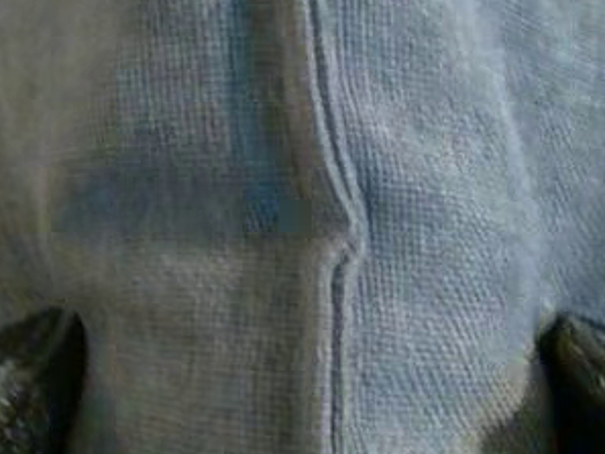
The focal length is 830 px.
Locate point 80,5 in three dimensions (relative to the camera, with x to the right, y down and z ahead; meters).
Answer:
(-0.025, -0.025, 0.091)

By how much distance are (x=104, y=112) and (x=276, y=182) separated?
0.069 ft

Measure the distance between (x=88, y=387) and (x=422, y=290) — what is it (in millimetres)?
40

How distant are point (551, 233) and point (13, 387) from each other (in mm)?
70

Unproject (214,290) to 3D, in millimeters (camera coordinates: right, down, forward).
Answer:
(-9, 6, 84)

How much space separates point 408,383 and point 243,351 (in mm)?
16

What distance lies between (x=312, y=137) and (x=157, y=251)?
2.1cm

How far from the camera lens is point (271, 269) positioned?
82 mm

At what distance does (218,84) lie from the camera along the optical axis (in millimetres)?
83

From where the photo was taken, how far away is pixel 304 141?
0.265ft

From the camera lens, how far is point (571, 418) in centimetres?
9.9

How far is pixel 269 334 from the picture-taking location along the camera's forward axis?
0.265 ft

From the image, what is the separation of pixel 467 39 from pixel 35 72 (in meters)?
0.05

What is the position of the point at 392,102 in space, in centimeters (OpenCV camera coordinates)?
(0.9, -1.2, 8.4)

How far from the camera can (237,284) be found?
0.08 meters

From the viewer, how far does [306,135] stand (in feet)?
0.27

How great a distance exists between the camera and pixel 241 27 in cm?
8.2

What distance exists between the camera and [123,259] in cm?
9.0
